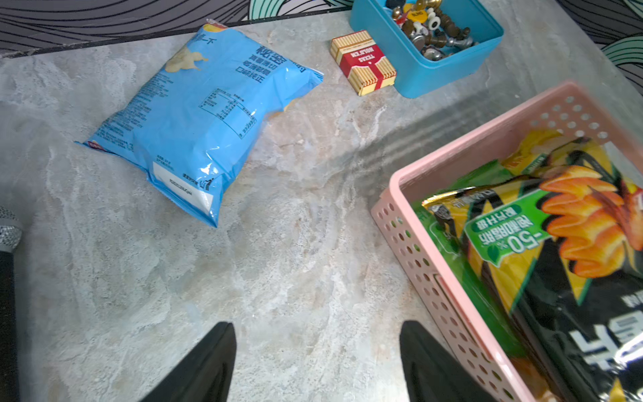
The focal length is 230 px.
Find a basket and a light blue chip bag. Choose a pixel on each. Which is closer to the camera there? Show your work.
Basket: pixel (561, 109), depth ≈ 32.3 cm
Light blue chip bag: pixel (186, 129), depth ≈ 20.5 cm
Depths: 20.5 < 32.3
Closer to the camera: light blue chip bag
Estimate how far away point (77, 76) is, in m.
0.282
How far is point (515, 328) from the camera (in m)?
0.187
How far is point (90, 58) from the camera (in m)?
0.294
